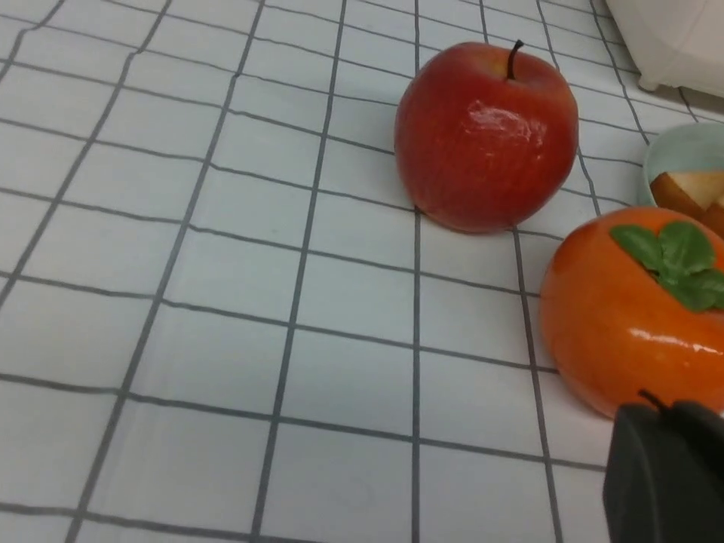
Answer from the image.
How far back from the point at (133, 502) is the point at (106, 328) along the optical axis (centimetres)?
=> 3.7 cm.
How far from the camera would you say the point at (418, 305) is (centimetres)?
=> I'd estimate 26.7 cm.
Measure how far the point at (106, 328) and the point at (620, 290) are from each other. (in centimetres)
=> About 16.9 cm apart.
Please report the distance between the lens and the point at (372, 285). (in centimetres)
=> 26.9 cm, roughly.
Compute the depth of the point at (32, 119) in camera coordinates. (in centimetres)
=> It's about 29.0 cm away.
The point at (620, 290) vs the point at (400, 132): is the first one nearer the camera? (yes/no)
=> Yes
